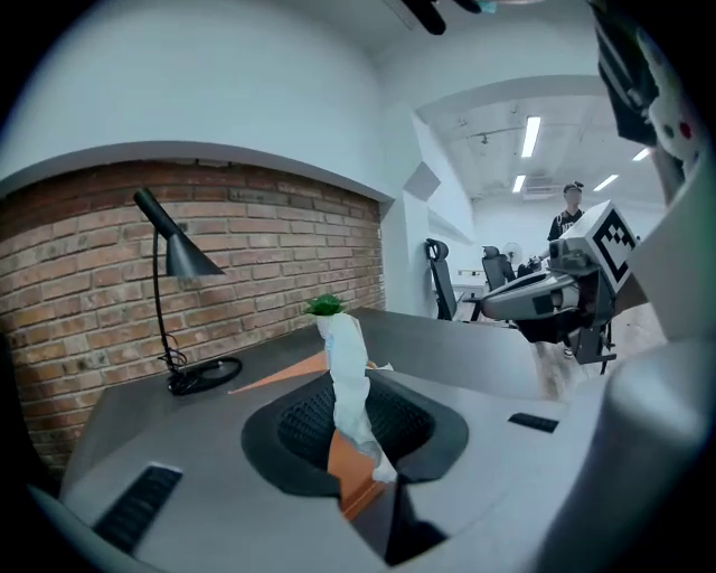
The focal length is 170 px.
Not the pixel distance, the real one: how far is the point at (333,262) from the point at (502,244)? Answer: 5672 mm.
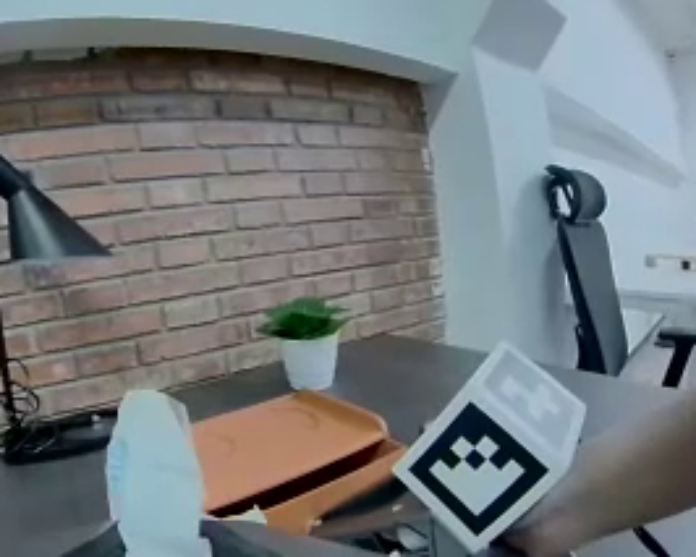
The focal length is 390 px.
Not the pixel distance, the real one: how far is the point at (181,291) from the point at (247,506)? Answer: 527 mm.
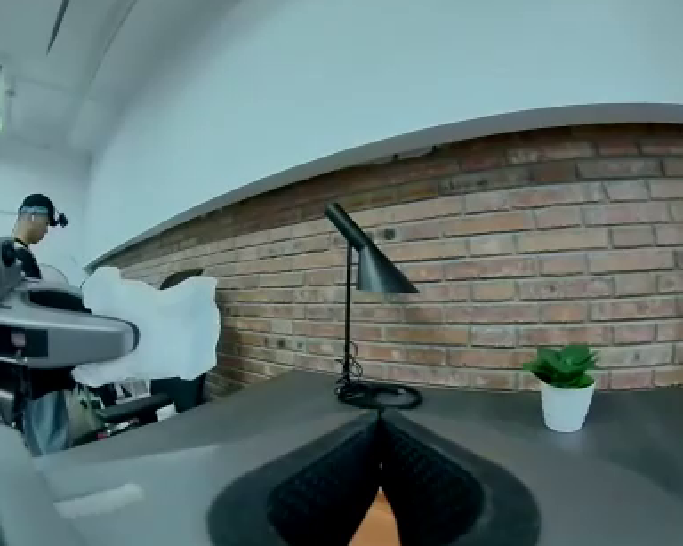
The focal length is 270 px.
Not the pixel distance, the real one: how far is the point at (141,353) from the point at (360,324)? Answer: 706 mm.
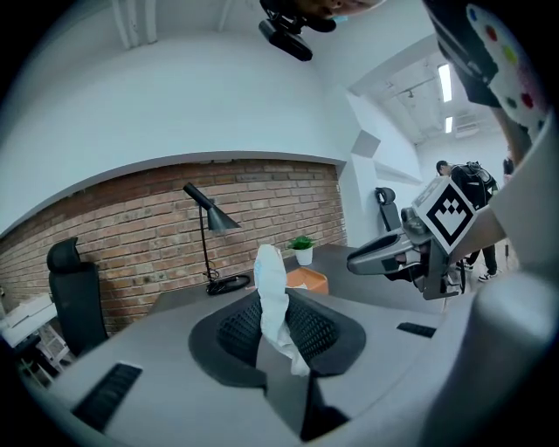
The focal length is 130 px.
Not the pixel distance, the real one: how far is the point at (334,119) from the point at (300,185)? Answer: 754 mm.
